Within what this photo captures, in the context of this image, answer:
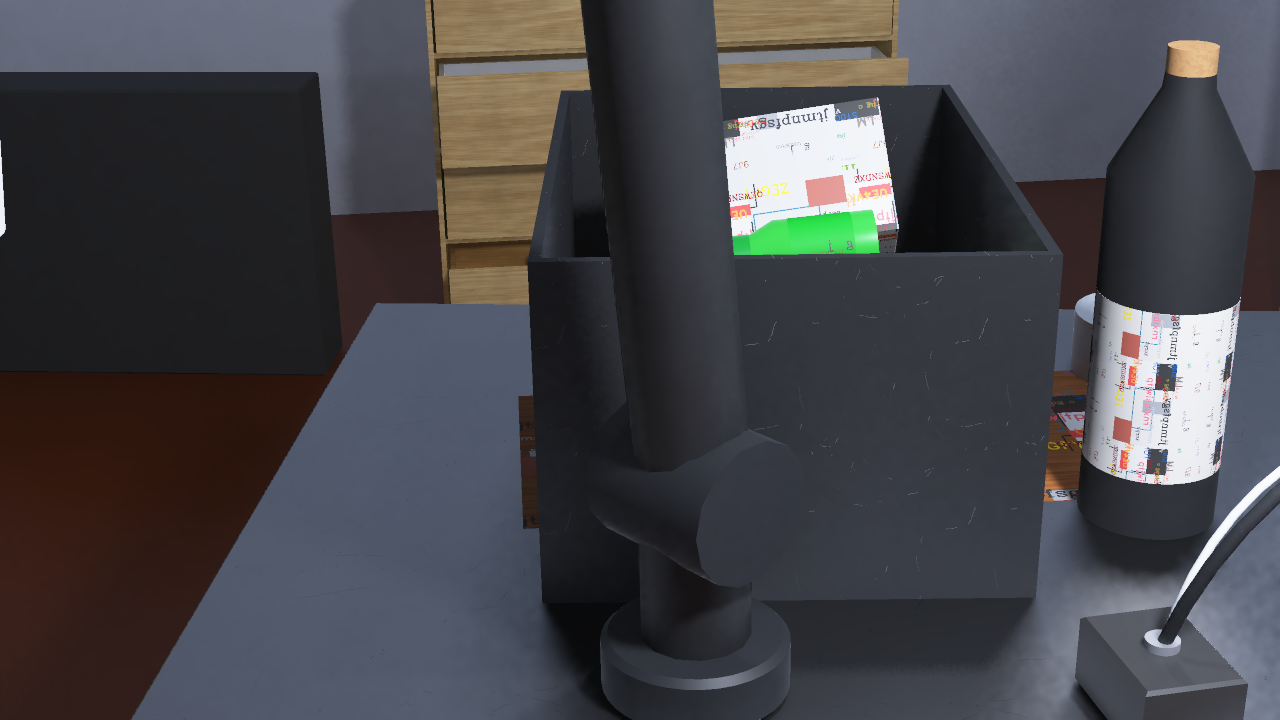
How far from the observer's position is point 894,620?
103.8 centimetres

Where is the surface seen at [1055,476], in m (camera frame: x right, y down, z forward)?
(0.288, 0.081, 1.210)

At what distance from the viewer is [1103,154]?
4456 millimetres

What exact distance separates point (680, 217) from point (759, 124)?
392mm

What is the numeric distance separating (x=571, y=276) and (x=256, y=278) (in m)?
2.407

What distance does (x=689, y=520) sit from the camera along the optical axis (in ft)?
2.883

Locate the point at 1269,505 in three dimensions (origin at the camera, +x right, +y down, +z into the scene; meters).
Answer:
(0.310, 0.072, 0.858)

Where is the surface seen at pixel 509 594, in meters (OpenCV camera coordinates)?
(-0.080, 0.144, 1.074)

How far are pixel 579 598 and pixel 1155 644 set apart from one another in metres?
0.339

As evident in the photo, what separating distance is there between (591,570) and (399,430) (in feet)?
0.974

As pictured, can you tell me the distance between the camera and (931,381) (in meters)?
1.006

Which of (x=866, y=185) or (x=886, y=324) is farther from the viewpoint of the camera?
(x=866, y=185)

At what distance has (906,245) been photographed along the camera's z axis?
4.553 ft

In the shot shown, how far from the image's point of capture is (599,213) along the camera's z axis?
137.9cm

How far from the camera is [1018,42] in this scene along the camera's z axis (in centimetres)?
432.0

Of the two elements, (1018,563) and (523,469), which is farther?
(523,469)

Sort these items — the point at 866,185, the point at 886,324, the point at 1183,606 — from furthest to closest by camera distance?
the point at 866,185 > the point at 886,324 > the point at 1183,606

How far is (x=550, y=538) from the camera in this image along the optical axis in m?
1.046

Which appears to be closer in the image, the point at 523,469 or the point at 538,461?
the point at 538,461

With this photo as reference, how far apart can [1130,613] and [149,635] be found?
71.94 inches

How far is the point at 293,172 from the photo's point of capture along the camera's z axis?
126.04 inches

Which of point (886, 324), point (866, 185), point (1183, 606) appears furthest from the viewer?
point (866, 185)

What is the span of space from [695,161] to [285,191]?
2.501m
